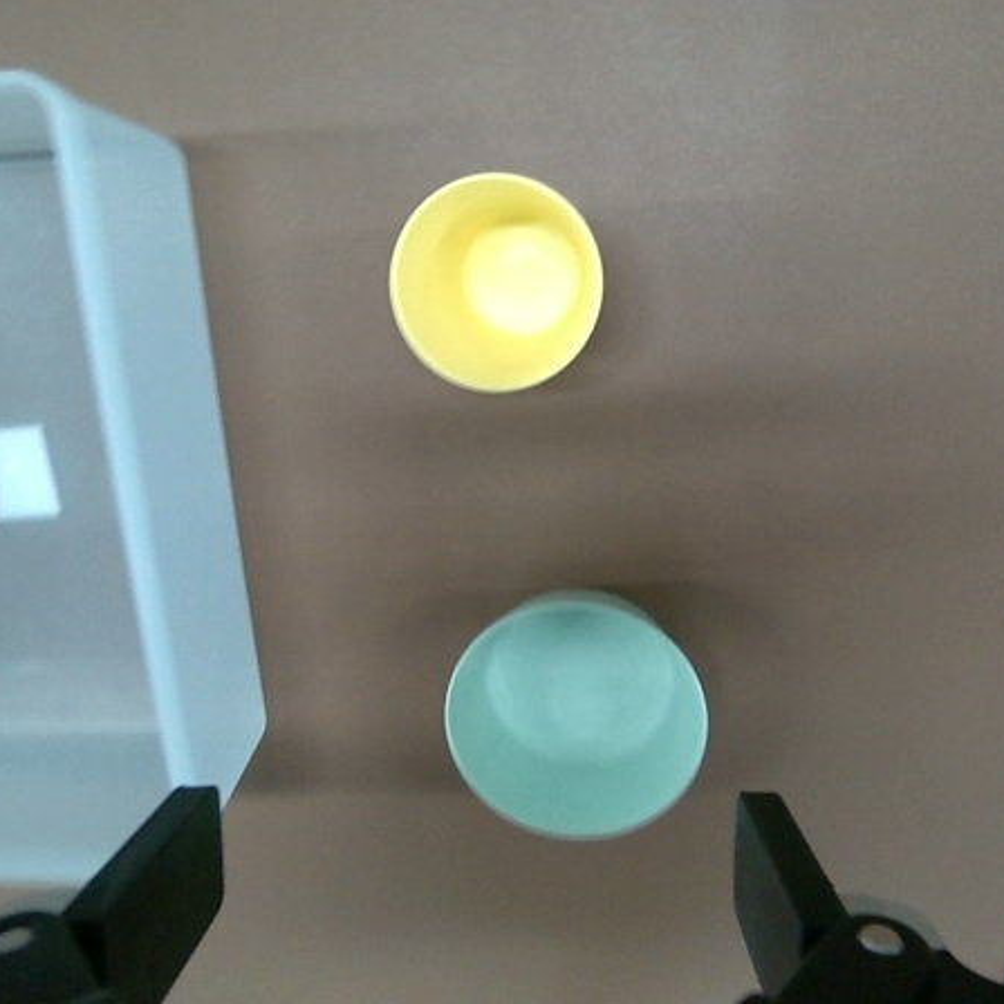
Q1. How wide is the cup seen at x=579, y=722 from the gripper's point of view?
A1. Close to 11.9 cm.

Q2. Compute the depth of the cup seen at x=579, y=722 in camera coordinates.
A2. I'd estimate 44.7 cm.

